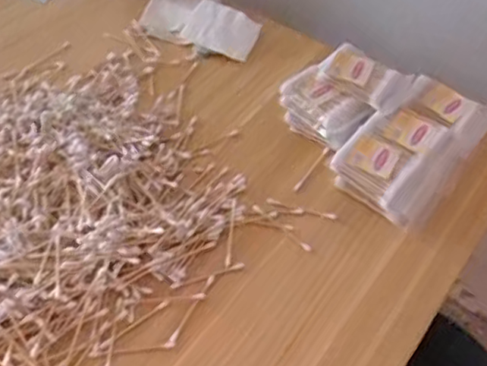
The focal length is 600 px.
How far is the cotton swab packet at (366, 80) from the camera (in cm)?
58.5
